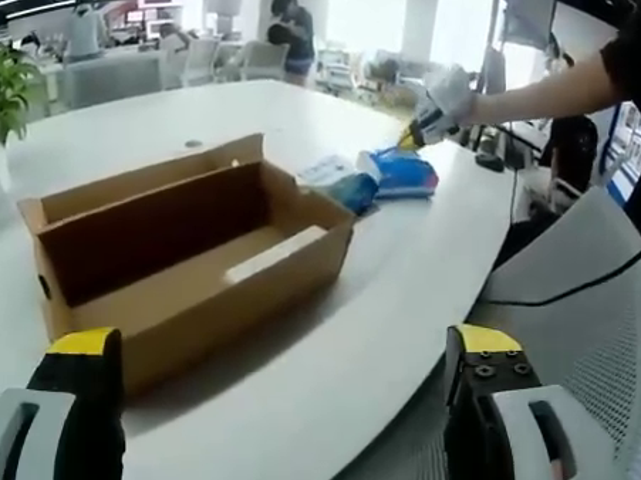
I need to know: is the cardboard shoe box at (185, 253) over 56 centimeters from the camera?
No.
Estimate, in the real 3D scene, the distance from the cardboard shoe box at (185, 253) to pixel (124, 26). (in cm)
595.9 centimeters.
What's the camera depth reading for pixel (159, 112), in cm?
74.4 centimeters.
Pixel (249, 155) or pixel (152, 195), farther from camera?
Pixel (249, 155).
